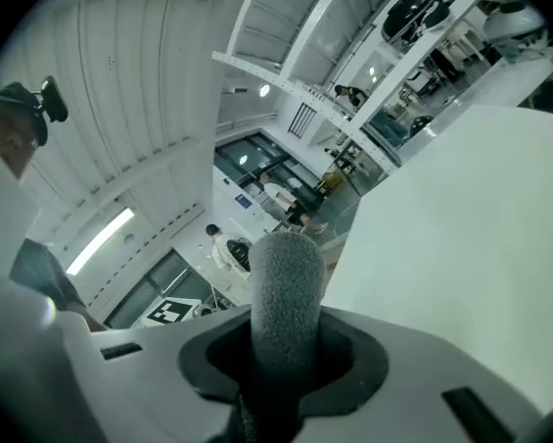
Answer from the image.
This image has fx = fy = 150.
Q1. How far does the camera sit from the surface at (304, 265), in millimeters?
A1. The surface at (304, 265) sits about 75 mm away.

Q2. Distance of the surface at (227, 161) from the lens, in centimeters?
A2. That's 501.7 cm.

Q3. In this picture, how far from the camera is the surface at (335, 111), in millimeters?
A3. Around 557 mm.

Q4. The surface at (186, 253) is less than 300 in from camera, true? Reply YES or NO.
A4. YES

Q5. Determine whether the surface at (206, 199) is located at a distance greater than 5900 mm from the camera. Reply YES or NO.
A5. NO

